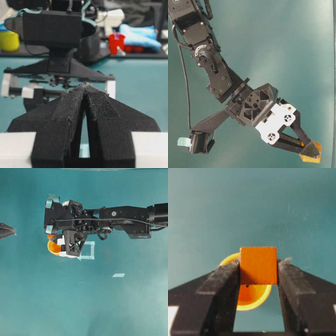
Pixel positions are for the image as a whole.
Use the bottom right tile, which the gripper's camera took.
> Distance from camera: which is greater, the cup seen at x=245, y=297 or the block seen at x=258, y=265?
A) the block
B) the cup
B)
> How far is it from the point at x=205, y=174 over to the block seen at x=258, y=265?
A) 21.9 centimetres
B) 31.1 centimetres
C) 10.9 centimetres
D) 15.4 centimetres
A)
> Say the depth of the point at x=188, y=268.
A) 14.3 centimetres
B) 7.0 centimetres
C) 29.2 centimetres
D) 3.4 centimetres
C)
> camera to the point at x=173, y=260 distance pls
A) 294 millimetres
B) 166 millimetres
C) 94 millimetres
A)
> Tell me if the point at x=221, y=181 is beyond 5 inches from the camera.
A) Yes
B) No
A)
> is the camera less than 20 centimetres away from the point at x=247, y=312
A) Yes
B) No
B)
